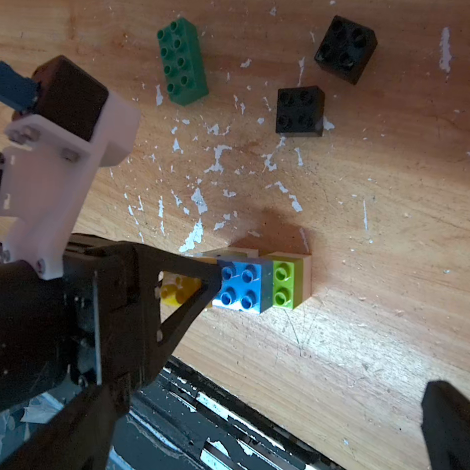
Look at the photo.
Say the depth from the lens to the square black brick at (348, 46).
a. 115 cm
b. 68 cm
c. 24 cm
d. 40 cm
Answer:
c.
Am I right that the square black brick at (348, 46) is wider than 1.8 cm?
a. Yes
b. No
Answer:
a.
